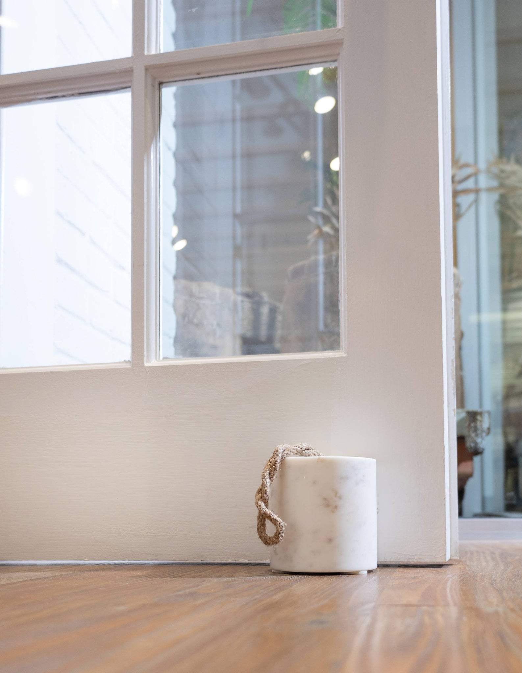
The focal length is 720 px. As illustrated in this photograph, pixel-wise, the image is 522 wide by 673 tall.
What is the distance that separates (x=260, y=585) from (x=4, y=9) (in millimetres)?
1082

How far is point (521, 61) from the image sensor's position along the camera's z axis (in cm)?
314

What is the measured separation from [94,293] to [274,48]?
1.54ft

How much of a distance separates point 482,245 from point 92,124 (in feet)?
7.43

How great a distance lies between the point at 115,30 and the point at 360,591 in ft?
3.05

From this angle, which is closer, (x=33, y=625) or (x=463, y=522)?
(x=33, y=625)

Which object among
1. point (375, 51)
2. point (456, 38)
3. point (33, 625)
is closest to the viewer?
point (33, 625)

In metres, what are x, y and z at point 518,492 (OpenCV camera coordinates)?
(1.05, 0.64, 2.94)

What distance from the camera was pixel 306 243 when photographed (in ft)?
3.92

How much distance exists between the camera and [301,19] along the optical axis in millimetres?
1104

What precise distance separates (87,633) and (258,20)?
3.10 feet

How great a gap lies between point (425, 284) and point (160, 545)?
515 millimetres

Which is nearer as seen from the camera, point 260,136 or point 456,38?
point 260,136

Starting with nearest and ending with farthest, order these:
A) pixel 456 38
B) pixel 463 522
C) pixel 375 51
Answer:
1. pixel 375 51
2. pixel 463 522
3. pixel 456 38

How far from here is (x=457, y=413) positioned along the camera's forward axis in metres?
2.56

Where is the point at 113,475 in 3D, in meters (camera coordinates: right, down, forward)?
(-0.21, 0.20, 1.04)

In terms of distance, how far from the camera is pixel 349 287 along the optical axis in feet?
3.29

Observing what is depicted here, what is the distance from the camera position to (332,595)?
2.15 feet

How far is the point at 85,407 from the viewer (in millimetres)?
1060

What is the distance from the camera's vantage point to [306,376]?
39.0 inches

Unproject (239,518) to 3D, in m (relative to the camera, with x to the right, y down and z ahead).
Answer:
(-0.03, 0.25, 0.98)

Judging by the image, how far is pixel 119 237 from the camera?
1.15 m

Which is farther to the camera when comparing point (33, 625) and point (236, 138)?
point (236, 138)
